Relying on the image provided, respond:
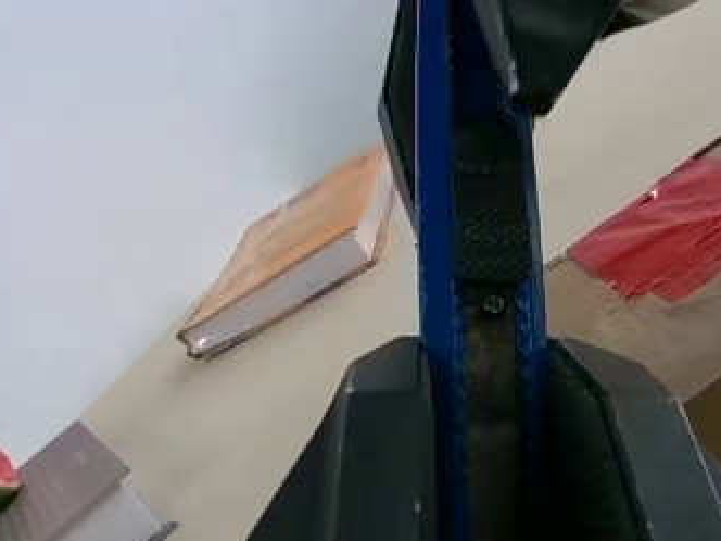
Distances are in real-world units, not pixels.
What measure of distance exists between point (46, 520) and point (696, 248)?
1.065 ft

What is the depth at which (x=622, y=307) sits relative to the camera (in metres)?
0.19

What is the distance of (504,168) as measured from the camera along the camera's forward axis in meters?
0.10

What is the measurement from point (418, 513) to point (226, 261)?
75.7 cm

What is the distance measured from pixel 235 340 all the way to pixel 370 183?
155 mm

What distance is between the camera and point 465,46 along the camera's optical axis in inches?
3.97

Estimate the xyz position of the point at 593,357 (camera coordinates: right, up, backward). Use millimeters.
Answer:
(24, -9, -86)

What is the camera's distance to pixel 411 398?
7.4 centimetres

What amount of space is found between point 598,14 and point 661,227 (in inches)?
4.89

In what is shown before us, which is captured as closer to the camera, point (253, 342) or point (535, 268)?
point (535, 268)

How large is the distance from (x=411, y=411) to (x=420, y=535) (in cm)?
1.3

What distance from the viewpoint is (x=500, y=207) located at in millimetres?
96

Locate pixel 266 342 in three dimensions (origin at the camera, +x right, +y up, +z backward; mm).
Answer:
(-63, -49, -588)

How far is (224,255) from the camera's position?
811 millimetres

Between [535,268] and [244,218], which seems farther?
[244,218]

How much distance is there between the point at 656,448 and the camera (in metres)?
0.07

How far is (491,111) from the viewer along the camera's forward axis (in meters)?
0.10

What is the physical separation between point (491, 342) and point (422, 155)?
0.080 ft

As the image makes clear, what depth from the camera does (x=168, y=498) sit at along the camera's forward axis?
0.44 metres

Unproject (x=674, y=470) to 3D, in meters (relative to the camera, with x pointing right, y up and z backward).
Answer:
(0.025, -0.016, -0.066)
